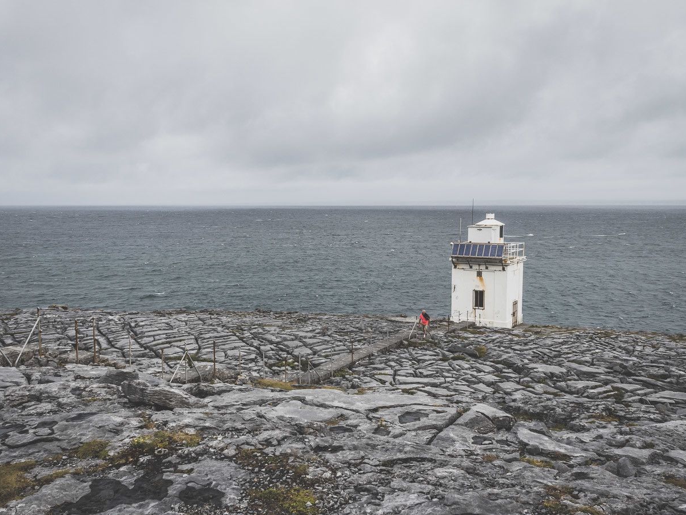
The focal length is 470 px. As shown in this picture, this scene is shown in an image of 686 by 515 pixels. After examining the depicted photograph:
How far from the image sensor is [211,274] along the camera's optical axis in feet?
220

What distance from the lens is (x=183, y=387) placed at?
12103mm

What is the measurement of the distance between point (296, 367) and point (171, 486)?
10.8 m

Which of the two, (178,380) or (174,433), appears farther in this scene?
(178,380)

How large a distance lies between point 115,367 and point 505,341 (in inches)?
651

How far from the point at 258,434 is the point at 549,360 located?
542 inches

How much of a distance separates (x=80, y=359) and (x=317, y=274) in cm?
5200

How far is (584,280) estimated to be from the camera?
65.2 m

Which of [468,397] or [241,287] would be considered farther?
[241,287]

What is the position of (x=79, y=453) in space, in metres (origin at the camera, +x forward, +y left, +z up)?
(8.24, 4.63, -3.44)

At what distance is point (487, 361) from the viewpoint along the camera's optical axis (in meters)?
18.5

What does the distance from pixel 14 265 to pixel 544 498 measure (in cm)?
8090

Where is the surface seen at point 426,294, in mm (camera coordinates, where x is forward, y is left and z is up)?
(55670, -9761, -4427)

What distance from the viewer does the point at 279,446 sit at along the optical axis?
874 centimetres

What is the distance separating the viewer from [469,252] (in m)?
29.5

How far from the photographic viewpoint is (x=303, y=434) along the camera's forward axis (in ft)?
31.1

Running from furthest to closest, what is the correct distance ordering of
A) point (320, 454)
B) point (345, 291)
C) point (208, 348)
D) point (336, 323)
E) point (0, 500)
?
point (345, 291) → point (336, 323) → point (208, 348) → point (320, 454) → point (0, 500)

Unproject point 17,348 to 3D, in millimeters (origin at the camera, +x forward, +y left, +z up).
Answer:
(15475, 10729, -2994)

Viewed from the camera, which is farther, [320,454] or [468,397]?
[468,397]

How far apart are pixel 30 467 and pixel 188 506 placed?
9.83ft

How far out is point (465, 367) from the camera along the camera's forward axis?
1745 centimetres

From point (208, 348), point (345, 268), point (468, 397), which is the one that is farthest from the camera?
point (345, 268)

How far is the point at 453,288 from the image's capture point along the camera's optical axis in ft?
100.0
